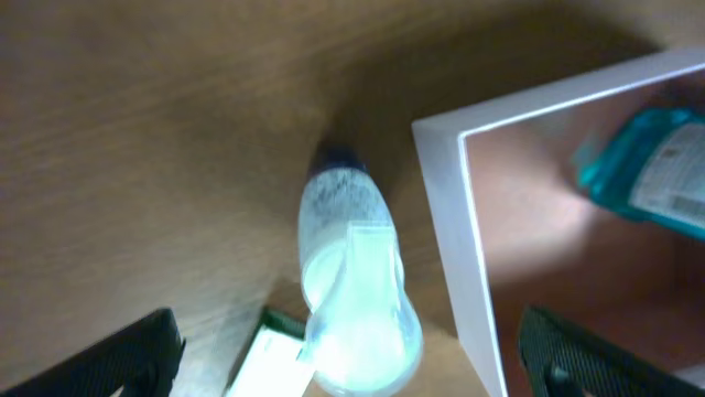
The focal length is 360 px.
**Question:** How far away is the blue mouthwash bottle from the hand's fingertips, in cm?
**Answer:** 23.0 cm.

